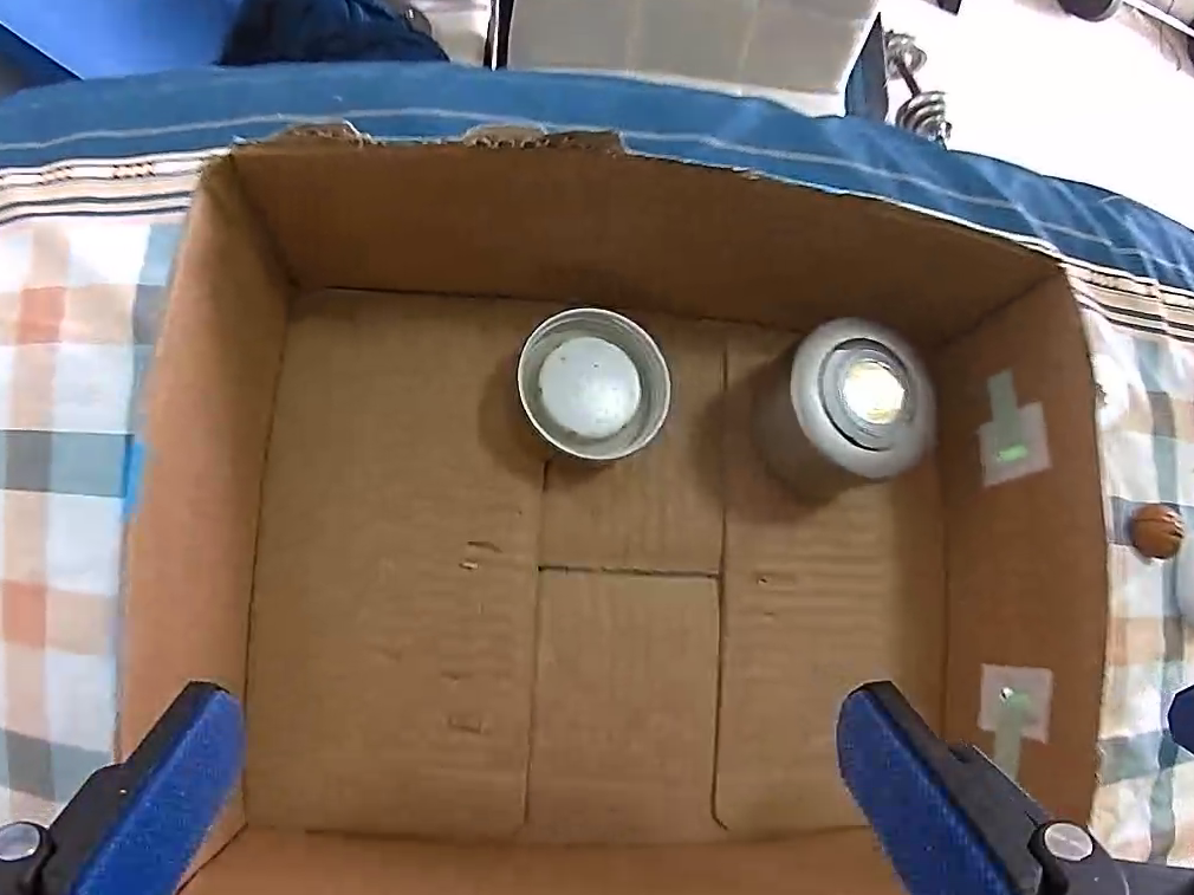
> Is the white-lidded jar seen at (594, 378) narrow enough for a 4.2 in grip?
Yes
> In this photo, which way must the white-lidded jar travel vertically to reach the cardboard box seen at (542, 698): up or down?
Down
